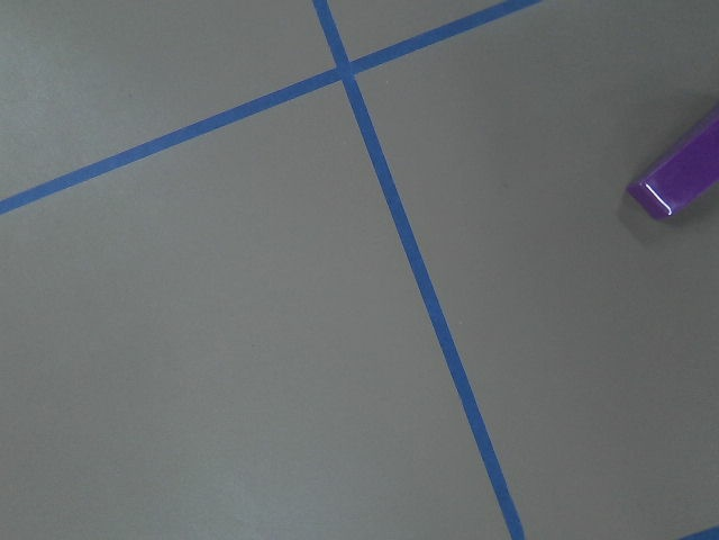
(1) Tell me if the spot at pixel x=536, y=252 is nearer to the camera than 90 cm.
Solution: Yes
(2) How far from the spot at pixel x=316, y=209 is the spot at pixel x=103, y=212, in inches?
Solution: ~6.4 in
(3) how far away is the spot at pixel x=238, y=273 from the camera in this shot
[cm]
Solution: Depth: 38.8 cm.
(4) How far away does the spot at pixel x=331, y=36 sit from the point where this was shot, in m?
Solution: 0.386 m or so.
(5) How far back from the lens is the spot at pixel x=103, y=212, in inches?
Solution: Depth: 15.6 in.
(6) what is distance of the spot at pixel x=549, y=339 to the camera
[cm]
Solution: Roughly 37.3 cm from the viewpoint.
